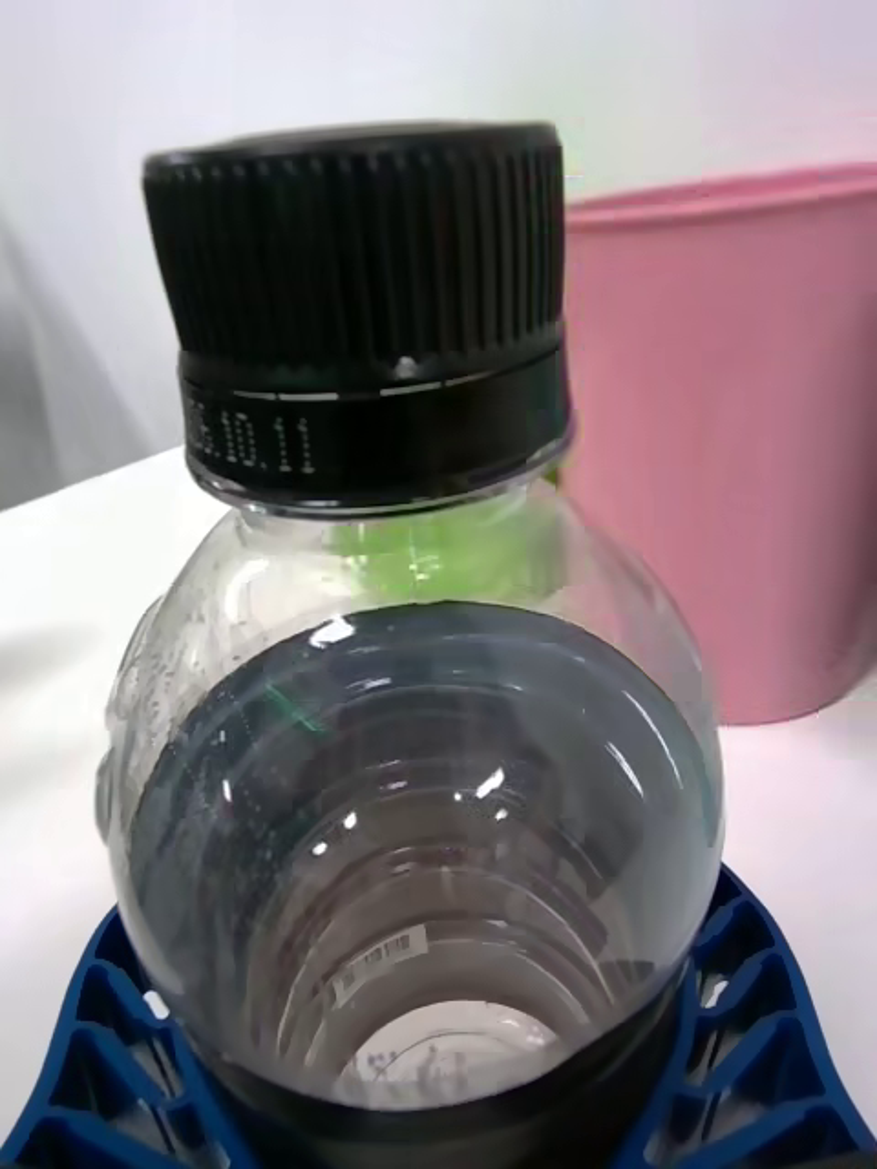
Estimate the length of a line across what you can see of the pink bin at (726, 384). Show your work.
Actual span ≈ 26.0 cm
Edges: (720, 183), (720, 709)
Apparent span = 709 - 183 = 526 px
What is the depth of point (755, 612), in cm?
31.4
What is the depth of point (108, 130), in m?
0.764
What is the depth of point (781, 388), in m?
0.263
